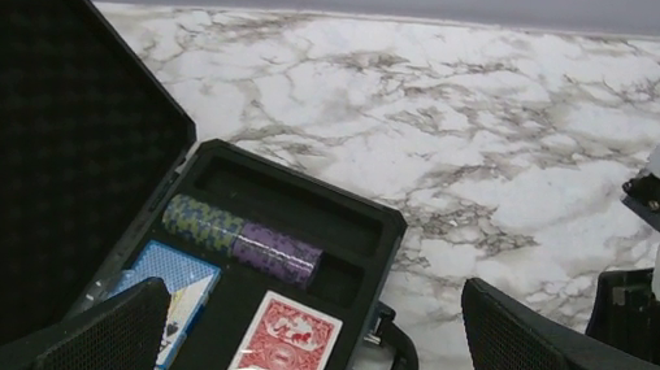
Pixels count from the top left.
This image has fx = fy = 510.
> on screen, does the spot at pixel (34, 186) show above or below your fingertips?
Above.
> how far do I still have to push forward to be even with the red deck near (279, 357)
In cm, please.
Approximately 8.9 centimetres.
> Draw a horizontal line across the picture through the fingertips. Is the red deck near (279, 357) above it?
No.
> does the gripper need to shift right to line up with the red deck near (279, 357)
No.
